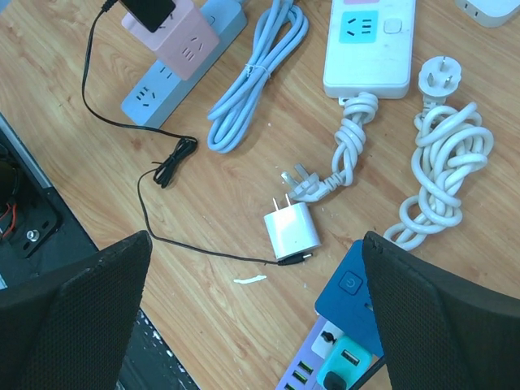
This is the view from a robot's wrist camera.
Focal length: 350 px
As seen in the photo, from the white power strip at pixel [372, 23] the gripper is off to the left.
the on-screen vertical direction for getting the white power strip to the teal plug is down
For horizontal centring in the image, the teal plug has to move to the left.
